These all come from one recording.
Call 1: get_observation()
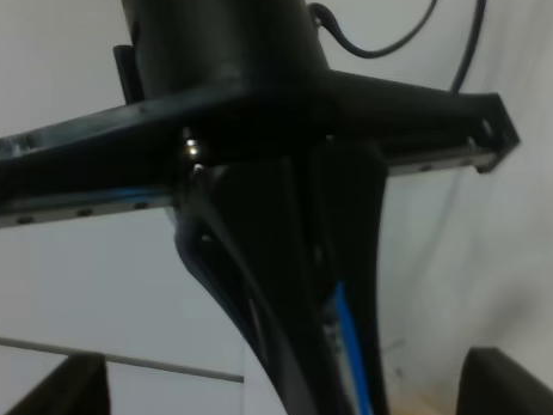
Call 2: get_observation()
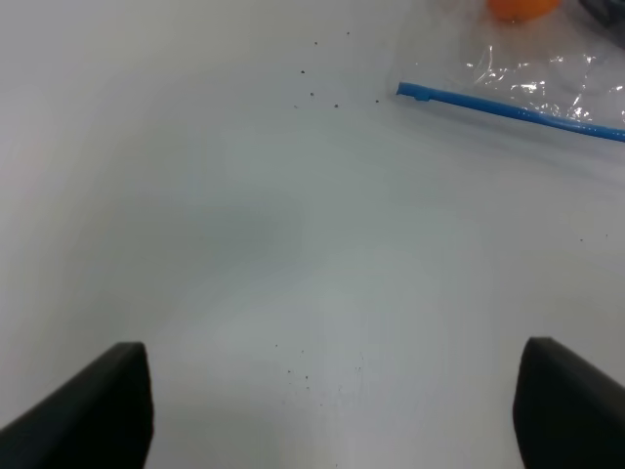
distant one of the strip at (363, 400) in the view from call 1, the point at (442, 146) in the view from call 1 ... point at (442, 146) in the view from call 1
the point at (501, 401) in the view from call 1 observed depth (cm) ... 10
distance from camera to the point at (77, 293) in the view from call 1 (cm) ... 57
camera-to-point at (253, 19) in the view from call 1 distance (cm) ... 20
